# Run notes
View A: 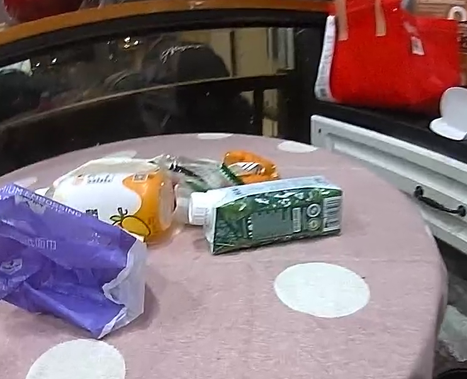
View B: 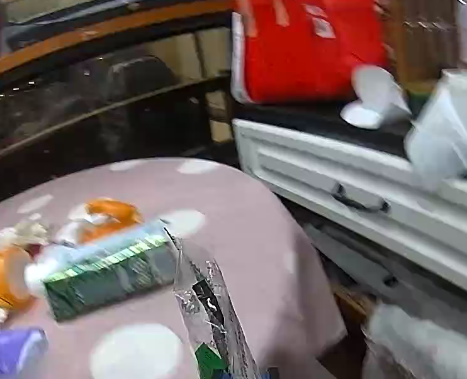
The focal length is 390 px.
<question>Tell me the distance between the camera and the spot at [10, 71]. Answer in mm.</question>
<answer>642</answer>
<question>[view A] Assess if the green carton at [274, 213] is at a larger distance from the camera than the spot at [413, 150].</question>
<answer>No</answer>
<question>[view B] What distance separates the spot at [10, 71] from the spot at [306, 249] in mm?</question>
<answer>644</answer>
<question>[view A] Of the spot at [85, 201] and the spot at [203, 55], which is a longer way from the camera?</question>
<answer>spot at [203, 55]</answer>
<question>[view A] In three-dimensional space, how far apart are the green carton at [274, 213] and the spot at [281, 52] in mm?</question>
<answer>1469</answer>
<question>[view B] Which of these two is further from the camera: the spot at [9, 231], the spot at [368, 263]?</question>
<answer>spot at [368, 263]</answer>
